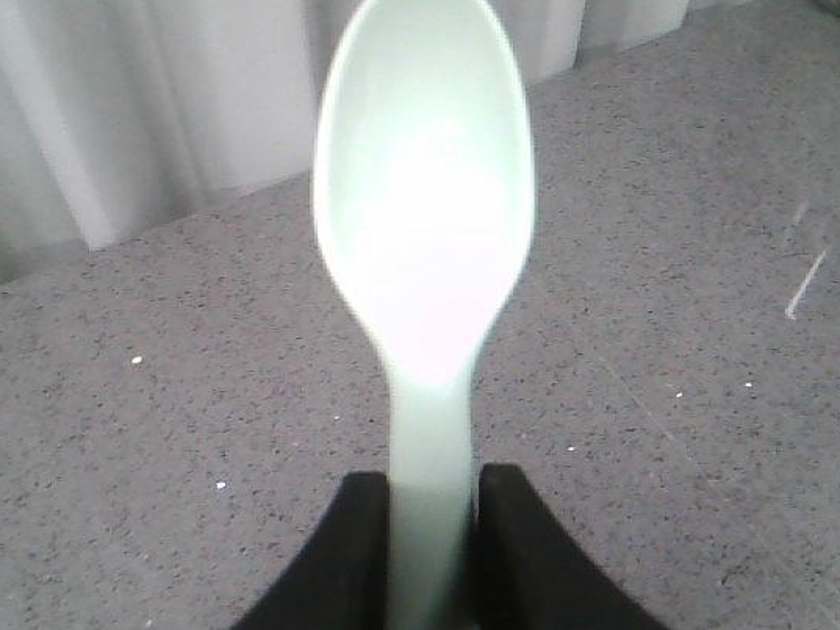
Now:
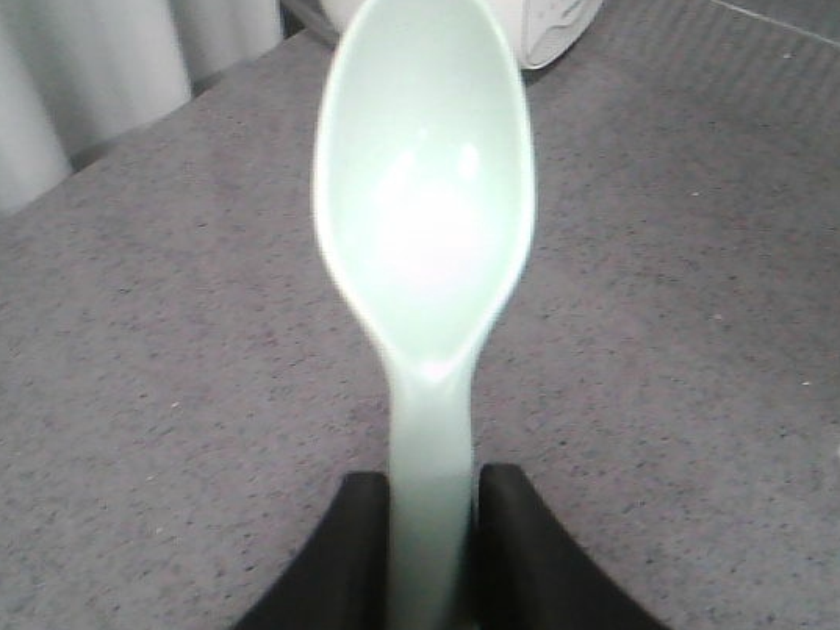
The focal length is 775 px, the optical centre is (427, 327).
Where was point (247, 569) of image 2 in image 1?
[747, 406]
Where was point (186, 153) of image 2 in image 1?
[675, 69]
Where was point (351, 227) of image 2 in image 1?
moved
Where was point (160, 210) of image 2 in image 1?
[653, 110]
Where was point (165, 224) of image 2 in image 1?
[658, 122]
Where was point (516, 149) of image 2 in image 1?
moved
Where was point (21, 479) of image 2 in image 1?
[548, 286]
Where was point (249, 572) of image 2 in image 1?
[748, 409]
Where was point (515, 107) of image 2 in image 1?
moved
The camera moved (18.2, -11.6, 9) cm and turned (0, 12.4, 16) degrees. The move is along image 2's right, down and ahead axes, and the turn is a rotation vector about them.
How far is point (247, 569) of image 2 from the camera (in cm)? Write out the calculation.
Same point in image 1: (747, 406)
Lens distortion: small
Corrected for the turn = (747, 406) rotated by (0, -12.4, -16) degrees = (575, 338)
Disparity in x = 575 - 247 = 328 px
Pixels from centre = 575 - 427 = 148 px
Depth = (focal length · move right - pixels from centre · move ahead) / disparity = (775 · 18.2 - 148 · 9) / 328 = (14105 - 1332) / 328 = 12773 / 328 = 38.9 cm
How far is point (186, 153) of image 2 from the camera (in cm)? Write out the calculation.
Same point in image 1: (675, 69)
Lens distortion: small
Corrected for the turn = (675, 69) rotated by (0, -12.4, -16) degrees = (425, 44)
Disparity in x = 425 - 186 = 239 px
Pixels from centre = 425 - 427 = -2 px
Depth = (focal length · move right - pixels from centre · move ahead) / disparity = (775 · 18.2 - (-2) · 9) / 239 = (14105 - (-18)) / 239 = 14123 / 239 = 59.1 cm
